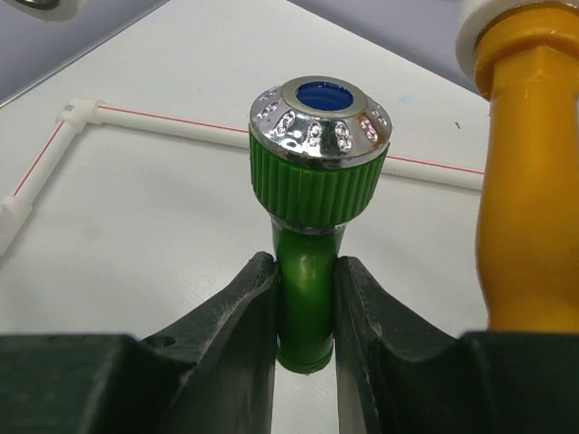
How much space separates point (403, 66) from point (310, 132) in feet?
1.932

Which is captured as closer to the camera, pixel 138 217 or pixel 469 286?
pixel 469 286

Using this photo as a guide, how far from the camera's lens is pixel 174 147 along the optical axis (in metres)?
0.567

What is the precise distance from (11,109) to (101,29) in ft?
0.705

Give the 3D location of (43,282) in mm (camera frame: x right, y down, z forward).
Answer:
(-271, 73, 484)

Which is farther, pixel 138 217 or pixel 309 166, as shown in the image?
pixel 138 217

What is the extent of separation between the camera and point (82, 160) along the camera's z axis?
56.3 centimetres

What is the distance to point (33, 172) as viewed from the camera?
532mm

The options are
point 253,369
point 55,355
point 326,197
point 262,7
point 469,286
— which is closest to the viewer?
point 55,355

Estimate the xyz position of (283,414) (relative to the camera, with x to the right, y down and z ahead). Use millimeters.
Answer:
(-5, 189, 407)

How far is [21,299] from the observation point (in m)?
0.475

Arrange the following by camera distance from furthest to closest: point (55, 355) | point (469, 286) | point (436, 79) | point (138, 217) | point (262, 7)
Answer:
point (262, 7)
point (436, 79)
point (138, 217)
point (469, 286)
point (55, 355)

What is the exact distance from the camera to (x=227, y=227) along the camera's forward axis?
19.89 inches

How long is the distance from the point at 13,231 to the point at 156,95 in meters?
0.255

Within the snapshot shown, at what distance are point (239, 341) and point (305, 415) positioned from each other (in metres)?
0.369

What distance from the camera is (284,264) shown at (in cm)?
13.1

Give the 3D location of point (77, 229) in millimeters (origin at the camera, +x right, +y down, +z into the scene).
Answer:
(-249, 15, 514)

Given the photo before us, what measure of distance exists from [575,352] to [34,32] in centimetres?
79.5

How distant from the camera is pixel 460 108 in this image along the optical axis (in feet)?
1.907

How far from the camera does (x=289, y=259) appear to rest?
0.422 ft

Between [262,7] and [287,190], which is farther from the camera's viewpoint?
[262,7]

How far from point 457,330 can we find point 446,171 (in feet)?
0.634

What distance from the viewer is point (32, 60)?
0.670m
